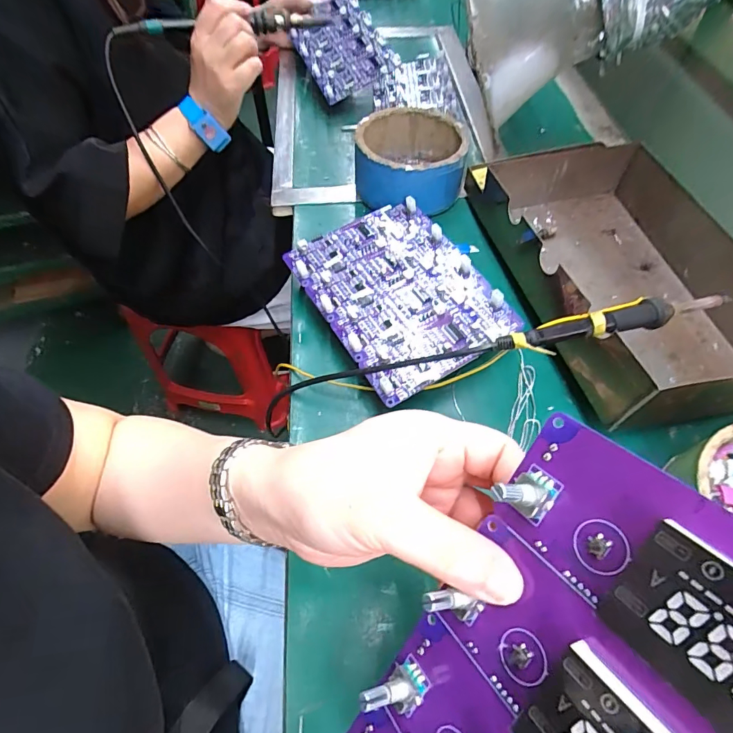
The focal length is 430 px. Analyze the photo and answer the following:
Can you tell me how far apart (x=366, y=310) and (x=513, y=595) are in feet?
0.851

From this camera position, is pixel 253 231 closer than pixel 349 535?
No

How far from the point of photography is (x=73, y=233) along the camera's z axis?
51.2 centimetres

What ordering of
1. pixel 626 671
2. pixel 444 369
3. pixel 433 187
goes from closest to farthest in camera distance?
pixel 626 671 → pixel 444 369 → pixel 433 187

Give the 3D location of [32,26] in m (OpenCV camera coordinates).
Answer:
(-0.330, -0.335, 0.422)

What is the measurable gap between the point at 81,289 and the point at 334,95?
1054 mm

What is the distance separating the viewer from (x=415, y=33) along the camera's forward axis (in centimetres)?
76.3

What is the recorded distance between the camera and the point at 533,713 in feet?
0.433

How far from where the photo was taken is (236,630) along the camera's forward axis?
39.5cm

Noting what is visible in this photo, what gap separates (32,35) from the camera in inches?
16.64

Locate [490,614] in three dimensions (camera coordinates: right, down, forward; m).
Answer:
(0.046, 0.092, 0.158)

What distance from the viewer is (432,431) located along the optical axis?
0.187m

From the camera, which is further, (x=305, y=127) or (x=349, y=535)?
(x=305, y=127)

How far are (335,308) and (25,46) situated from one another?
406 mm

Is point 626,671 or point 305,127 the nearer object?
point 626,671

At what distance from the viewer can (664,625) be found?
115 millimetres

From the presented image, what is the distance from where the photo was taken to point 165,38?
53.9 centimetres

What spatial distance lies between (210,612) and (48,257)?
120.0 cm

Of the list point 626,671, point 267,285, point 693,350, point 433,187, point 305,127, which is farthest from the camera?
point 267,285

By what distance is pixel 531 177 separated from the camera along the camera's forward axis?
0.449 meters

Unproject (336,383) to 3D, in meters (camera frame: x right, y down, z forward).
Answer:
(-0.024, 0.014, 0.344)

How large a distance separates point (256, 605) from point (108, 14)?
0.641 m

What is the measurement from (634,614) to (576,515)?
0.032 m
